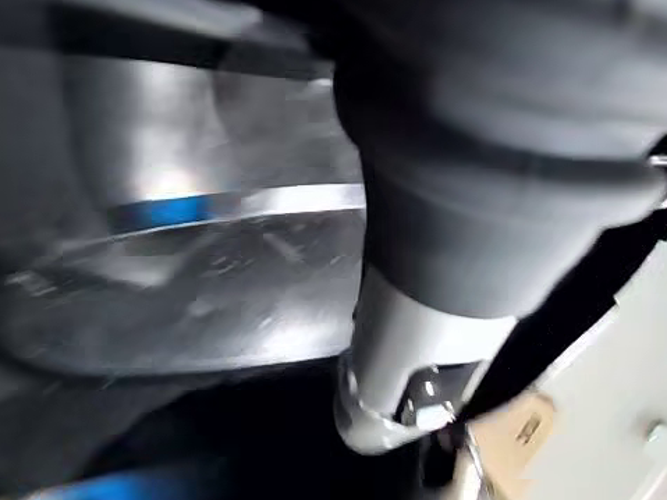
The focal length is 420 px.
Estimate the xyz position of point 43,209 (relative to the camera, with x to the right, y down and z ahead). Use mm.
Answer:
(-138, -19, 204)

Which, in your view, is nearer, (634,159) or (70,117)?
(634,159)

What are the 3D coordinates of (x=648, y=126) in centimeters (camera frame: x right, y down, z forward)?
(7.5, -3.0, 9.9)

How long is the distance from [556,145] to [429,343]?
85mm

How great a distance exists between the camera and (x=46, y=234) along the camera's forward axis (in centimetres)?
21.3

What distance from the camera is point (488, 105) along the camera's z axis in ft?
0.313

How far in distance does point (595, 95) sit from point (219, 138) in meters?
0.173

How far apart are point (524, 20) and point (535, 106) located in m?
0.019

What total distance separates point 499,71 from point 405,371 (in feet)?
0.395

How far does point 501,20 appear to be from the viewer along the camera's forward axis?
82 millimetres

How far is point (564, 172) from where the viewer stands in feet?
0.341

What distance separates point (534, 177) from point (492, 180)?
11 millimetres

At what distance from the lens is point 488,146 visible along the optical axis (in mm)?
102

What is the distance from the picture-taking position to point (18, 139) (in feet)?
0.592

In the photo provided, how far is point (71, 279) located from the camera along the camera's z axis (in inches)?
9.29

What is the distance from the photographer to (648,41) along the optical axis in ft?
0.264

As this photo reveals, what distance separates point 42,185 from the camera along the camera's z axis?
19.7cm

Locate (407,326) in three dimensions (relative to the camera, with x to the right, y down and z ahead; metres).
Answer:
(0.028, 0.029, 0.157)

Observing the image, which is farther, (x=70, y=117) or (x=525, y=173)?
(x=70, y=117)
